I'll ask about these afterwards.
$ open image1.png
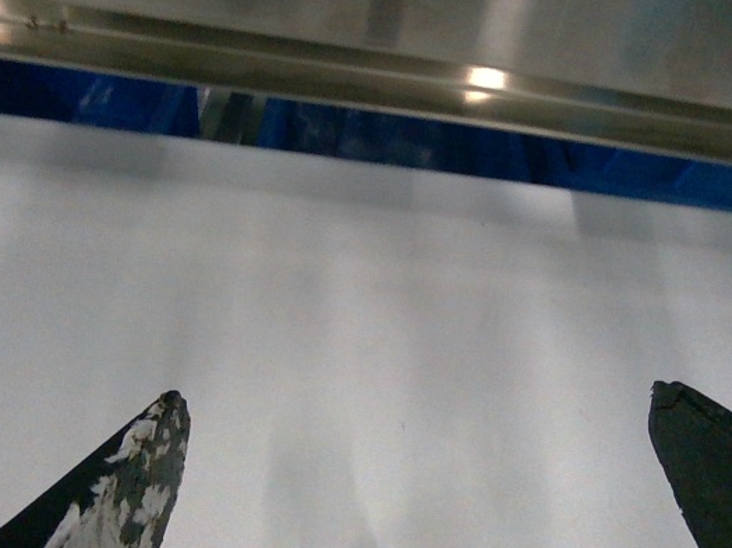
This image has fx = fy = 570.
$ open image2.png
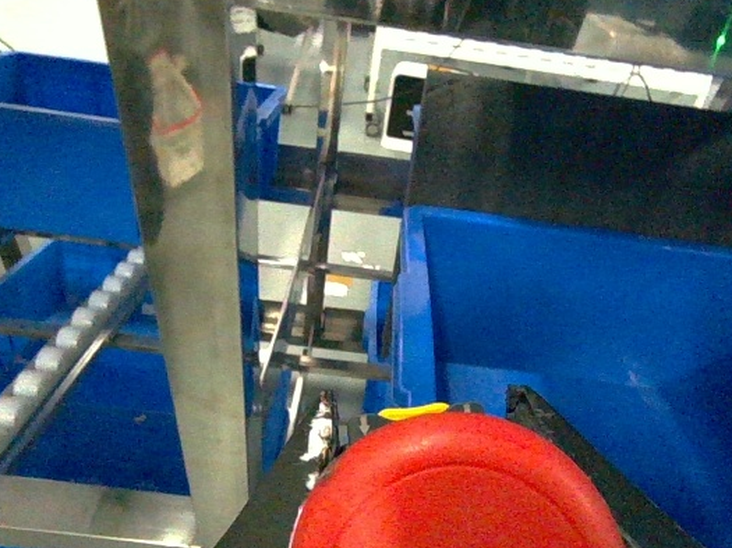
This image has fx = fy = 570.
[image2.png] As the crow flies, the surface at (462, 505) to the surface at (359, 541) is 12 mm.
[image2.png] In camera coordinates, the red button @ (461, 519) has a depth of 63 mm.
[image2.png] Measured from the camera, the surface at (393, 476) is 63 mm away.
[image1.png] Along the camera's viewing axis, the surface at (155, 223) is 307 mm out.
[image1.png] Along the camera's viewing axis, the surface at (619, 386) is 298 mm out.
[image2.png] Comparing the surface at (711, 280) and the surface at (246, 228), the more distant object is the surface at (711, 280).
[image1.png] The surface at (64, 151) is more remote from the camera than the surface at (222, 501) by 81 mm.
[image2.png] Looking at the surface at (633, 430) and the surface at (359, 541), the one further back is the surface at (633, 430).
